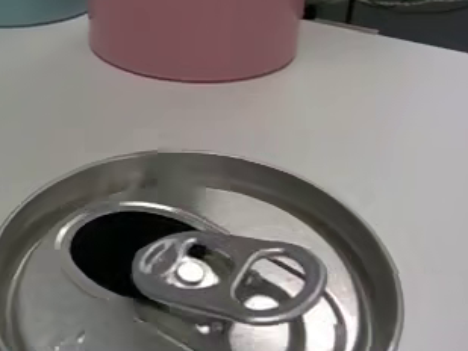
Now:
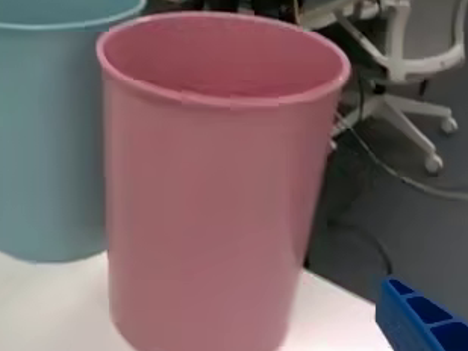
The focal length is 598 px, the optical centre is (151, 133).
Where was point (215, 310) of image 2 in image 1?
out of view
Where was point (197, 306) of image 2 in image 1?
out of view
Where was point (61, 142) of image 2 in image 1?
out of view
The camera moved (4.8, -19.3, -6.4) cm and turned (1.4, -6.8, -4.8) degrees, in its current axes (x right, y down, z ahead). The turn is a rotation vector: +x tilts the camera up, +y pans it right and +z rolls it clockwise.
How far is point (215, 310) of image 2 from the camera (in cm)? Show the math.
Same point in image 1: out of view, so can't triangulate
Estimated depth ≈ 39.9 cm
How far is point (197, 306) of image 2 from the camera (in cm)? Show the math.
Same point in image 1: out of view, so can't triangulate
Estimated depth ≈ 39.8 cm
